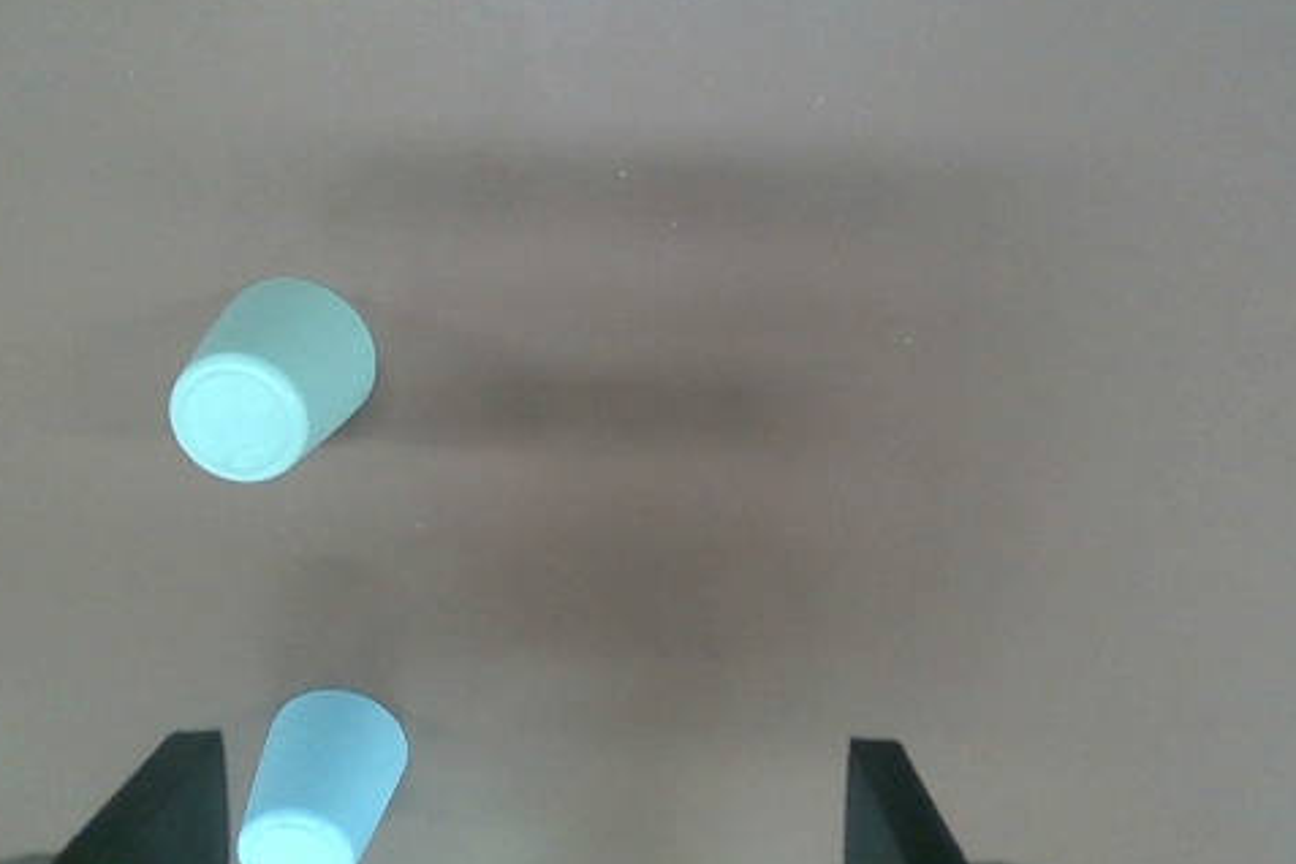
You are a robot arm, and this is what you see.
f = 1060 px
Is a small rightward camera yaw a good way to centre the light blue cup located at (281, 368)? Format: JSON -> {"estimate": "no"}
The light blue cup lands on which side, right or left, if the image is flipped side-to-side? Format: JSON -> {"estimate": "right"}
